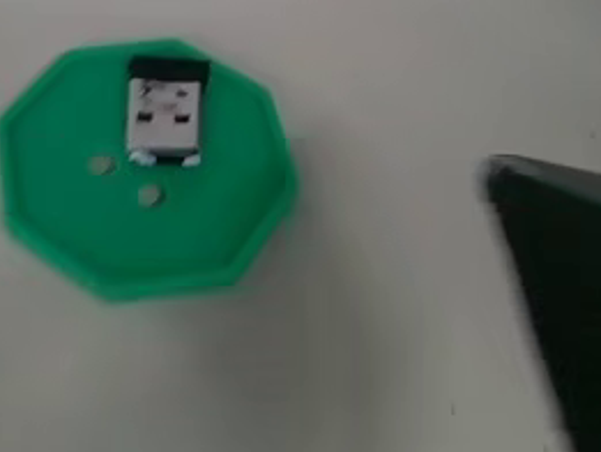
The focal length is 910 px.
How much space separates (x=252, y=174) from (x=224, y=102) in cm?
1.5

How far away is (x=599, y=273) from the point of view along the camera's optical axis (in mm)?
86

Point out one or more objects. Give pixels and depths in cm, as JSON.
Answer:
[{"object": "small green hexagonal dish", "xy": [143, 174], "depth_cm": 14.6}, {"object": "tiny grey receiver", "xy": [166, 114], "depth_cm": 14.9}]

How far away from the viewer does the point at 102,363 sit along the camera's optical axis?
0.434 ft

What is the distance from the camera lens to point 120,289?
0.14 meters

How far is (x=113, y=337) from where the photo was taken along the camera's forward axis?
13.5cm

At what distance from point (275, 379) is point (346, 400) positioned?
0.01 meters

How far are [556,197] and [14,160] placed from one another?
0.282 feet

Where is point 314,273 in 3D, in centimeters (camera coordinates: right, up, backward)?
(0.2, -0.7, -14.6)

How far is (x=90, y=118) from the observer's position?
14.9cm

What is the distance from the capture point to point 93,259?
0.450 ft

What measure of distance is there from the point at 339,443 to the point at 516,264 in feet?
0.14

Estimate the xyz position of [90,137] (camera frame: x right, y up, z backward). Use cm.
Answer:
(-3.5, 1.4, -14.7)

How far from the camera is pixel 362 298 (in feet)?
0.47

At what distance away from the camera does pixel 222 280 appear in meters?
0.14
